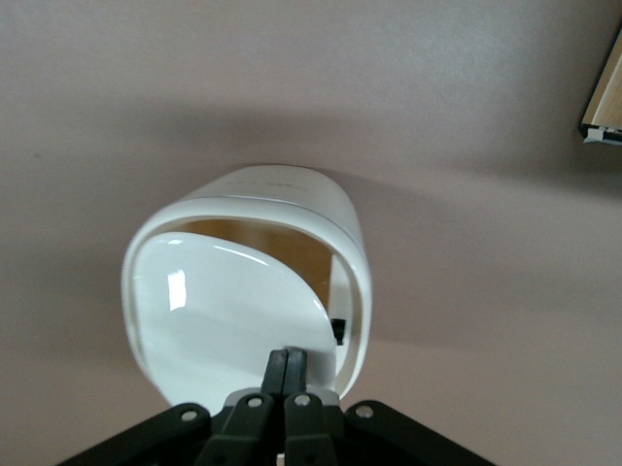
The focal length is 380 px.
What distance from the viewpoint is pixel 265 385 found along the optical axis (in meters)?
0.122

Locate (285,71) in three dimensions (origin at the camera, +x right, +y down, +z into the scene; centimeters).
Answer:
(-2.2, -12.1, 27.6)

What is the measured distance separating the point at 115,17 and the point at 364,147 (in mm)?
208

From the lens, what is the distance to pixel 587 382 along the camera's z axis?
348mm

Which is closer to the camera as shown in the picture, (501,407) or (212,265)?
(212,265)

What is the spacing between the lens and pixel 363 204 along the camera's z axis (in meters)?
0.307

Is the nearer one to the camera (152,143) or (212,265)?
(212,265)

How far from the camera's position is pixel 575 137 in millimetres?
274

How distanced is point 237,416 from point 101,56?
11.70 inches

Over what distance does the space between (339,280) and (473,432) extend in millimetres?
309

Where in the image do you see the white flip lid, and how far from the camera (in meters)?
(228, 311), 0.180 meters

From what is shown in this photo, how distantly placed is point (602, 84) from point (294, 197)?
229 millimetres

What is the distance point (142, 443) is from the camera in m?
0.090

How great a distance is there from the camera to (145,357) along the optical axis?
0.204 m

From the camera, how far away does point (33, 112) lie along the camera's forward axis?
30.4 centimetres

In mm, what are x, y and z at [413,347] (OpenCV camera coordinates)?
(92, 107, 352)

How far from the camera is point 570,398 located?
35.6cm

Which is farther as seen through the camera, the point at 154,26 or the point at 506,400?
the point at 506,400
